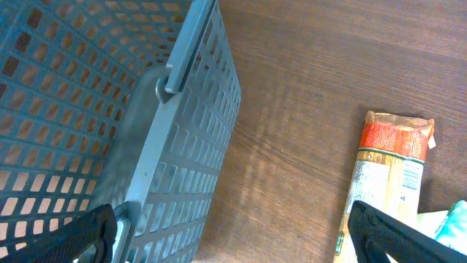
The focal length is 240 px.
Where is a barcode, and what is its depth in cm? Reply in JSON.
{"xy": [412, 167], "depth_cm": 33.0}
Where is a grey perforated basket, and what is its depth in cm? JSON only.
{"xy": [120, 87], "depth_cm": 45.0}
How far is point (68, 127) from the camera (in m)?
0.36
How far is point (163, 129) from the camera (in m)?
0.16
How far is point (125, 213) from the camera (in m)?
0.15
